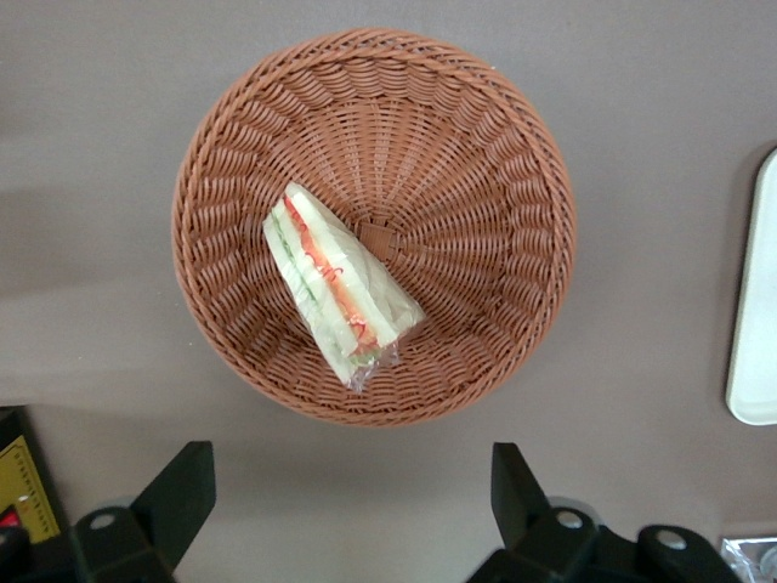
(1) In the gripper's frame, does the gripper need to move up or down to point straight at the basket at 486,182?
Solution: up
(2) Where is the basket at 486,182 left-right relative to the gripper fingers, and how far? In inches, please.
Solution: right by 3.4 inches
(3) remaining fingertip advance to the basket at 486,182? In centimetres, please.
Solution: around 22.1 centimetres
